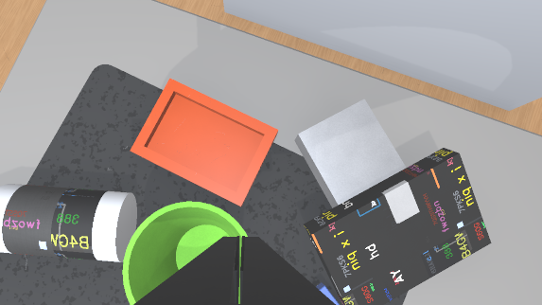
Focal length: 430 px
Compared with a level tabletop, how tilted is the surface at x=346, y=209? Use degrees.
64
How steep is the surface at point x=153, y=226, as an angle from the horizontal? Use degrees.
82
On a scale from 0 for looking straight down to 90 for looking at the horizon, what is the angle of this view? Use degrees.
9
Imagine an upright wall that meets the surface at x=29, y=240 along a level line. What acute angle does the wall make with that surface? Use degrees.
58
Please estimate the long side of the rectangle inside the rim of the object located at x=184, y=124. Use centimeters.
7.4
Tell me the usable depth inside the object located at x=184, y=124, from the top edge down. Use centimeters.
0.8
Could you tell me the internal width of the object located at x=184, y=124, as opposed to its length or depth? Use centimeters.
4.6
